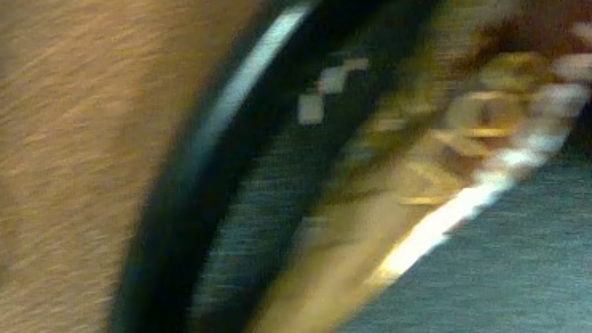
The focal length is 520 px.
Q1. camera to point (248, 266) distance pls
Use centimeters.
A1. 13.2 centimeters or so.

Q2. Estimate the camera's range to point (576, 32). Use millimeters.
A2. Its depth is about 89 millimeters.

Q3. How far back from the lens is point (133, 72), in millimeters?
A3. Somewhere near 142 millimeters.

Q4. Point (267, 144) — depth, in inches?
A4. That's 5.1 inches.

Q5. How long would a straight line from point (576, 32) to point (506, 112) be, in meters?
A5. Around 0.015 meters.

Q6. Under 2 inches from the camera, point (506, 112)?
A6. No

